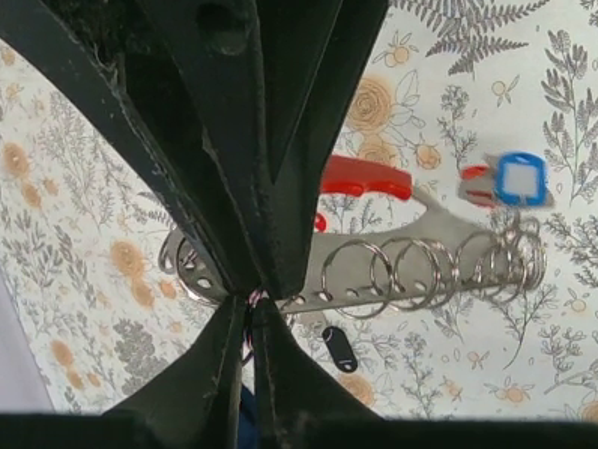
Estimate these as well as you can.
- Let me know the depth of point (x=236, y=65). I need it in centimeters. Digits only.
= 9.2
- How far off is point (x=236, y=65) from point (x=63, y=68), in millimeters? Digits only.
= 33
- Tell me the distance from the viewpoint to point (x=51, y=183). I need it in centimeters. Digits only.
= 60.9
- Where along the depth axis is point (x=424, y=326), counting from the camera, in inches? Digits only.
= 18.6
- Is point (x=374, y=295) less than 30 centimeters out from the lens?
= Yes.
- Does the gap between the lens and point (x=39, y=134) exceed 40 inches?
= No.
